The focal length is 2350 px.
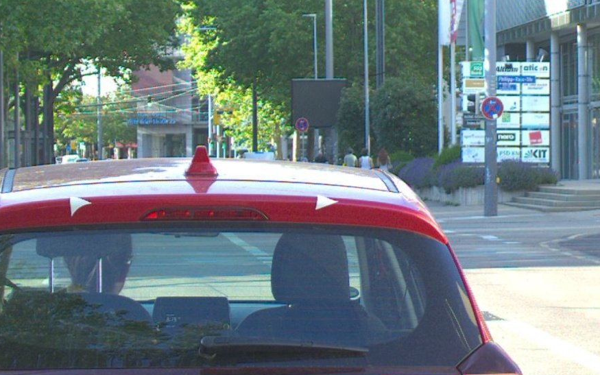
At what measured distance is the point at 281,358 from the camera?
5102 millimetres

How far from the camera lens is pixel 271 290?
5.27 metres

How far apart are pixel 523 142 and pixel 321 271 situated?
63293 mm

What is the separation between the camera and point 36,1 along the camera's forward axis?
210ft

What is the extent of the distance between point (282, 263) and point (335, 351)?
0.74 feet

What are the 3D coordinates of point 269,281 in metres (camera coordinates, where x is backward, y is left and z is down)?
(-5.28, 0.07, 0.21)

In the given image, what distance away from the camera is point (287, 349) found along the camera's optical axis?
18.9 ft

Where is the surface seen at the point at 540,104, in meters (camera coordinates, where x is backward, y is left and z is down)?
(-68.71, -7.03, -2.41)

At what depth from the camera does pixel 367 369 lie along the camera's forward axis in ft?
16.9

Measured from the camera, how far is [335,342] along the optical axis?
5.21 metres

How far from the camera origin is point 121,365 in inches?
202

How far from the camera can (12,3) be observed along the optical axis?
64.0 m

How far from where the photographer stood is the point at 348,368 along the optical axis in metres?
5.14

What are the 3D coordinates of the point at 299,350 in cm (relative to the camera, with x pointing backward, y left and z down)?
(-515, 0, 35)
